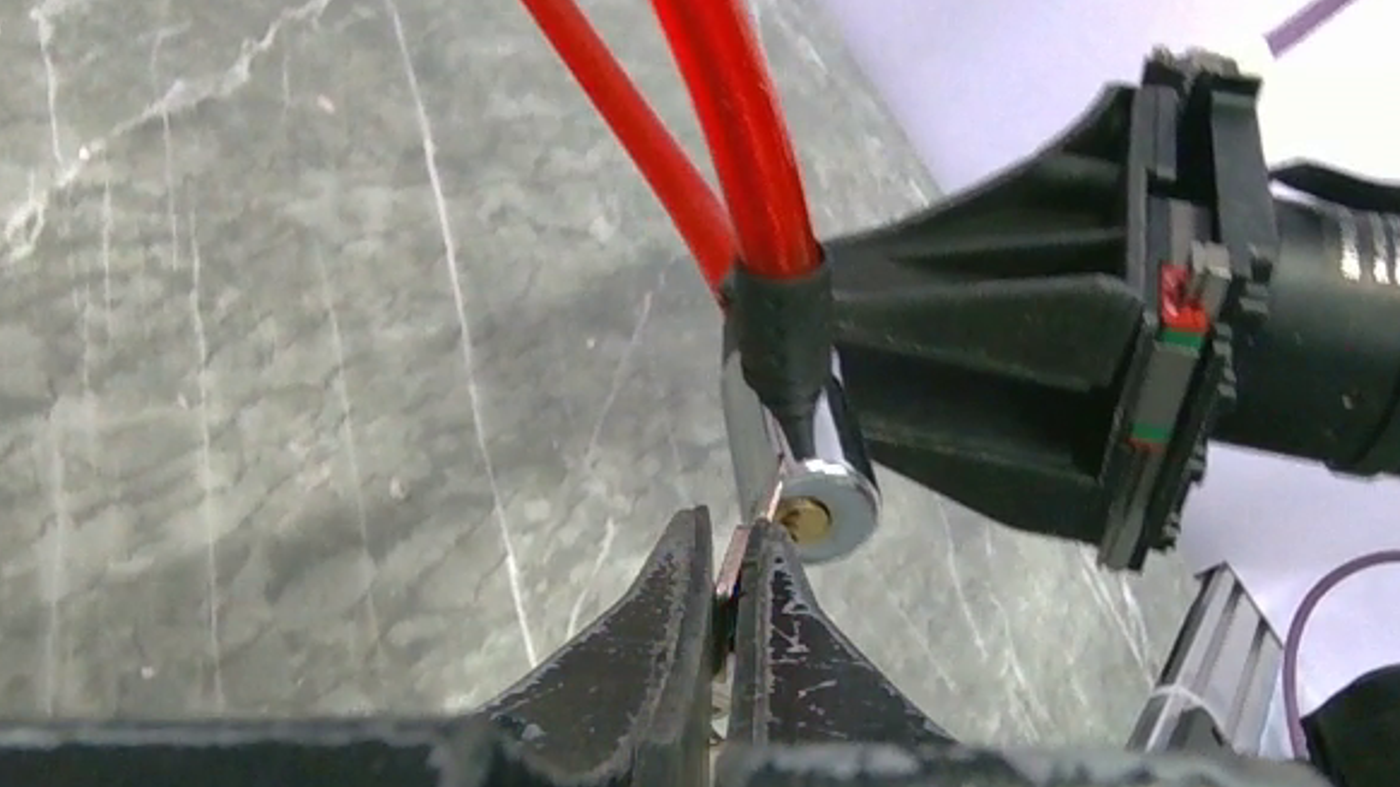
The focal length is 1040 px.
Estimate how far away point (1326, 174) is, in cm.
22.9
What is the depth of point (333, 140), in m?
0.308
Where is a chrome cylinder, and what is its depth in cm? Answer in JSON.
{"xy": [811, 492], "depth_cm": 17.9}
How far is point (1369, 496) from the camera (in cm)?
64.3
